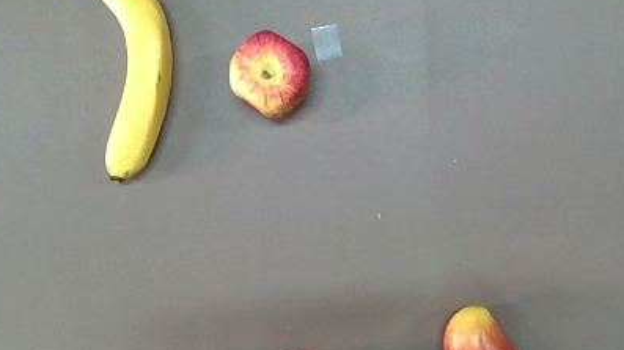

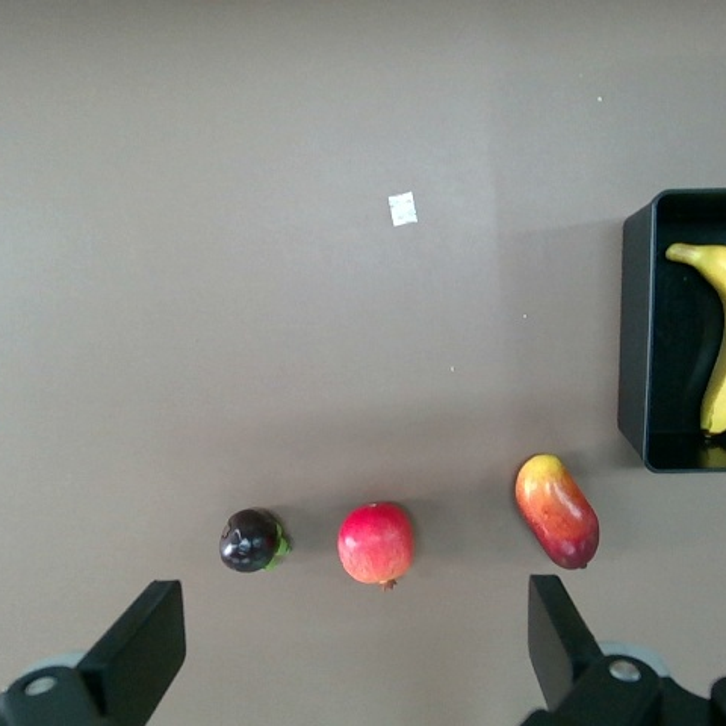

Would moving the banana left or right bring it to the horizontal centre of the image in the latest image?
left
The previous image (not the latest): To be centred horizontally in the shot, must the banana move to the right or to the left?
right
